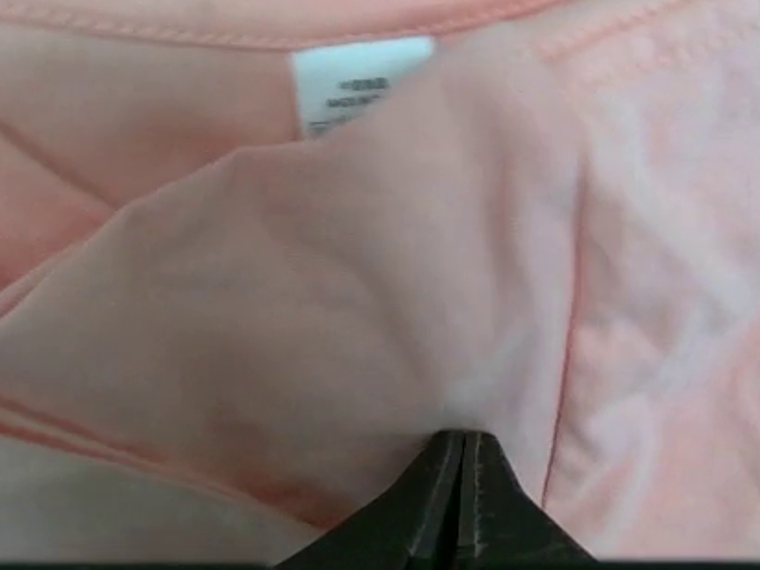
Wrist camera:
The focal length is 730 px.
In this shot, the vertical image direction of the small white sewn-in label at pixel (361, 86) with respect to the salmon-pink soft cloth t-shirt at pixel (688, 285) is up.
The small white sewn-in label at pixel (361, 86), compared to the salmon-pink soft cloth t-shirt at pixel (688, 285), appears on the left side in the image.
